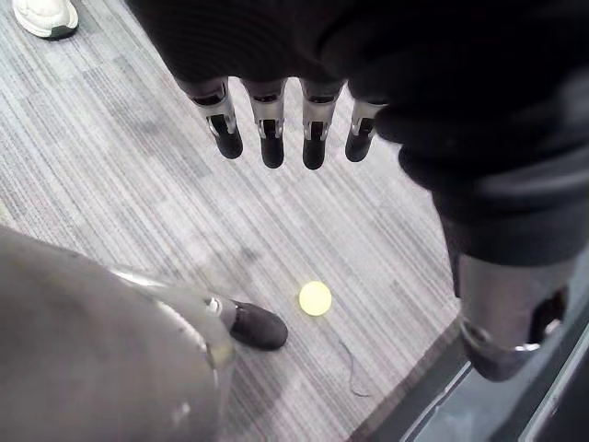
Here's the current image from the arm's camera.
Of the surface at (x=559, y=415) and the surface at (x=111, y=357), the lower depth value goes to the surface at (x=111, y=357).
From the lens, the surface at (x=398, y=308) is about 590 mm away.
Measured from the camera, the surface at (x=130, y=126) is 576 mm away.
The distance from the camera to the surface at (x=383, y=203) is 650 mm.
